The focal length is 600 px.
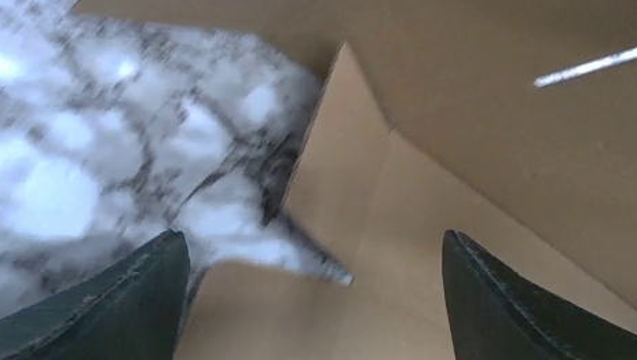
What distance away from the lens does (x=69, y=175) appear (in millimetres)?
153

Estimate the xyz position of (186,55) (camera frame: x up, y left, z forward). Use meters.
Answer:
(0.037, 0.039, 0.176)

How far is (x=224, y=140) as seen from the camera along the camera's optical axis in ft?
0.596

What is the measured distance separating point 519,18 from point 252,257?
0.103 metres

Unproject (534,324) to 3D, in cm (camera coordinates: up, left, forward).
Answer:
(-2.1, -3.2, 8.7)

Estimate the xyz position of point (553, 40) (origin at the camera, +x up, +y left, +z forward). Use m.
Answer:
(0.038, -0.064, 0.159)

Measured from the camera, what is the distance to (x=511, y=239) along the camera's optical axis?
26.8 cm

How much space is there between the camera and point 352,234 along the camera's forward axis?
8.19 inches

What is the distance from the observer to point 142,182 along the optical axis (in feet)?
0.540

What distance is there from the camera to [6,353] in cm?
7.7

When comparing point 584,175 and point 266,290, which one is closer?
point 266,290

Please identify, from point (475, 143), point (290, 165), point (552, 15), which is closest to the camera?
point (552, 15)

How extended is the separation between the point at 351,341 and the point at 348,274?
2.3cm

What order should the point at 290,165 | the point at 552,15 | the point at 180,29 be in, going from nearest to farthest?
the point at 552,15, the point at 180,29, the point at 290,165

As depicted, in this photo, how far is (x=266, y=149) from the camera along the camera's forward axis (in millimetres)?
190

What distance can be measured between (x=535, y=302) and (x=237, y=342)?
10.6 centimetres

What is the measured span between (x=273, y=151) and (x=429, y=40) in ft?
0.197

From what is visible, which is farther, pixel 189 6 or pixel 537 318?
pixel 189 6

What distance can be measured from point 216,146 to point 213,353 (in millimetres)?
60

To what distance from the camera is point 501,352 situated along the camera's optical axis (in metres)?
0.095

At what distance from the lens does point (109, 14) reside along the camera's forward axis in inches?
6.38

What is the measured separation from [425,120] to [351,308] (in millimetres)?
71

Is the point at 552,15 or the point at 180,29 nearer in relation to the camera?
the point at 552,15
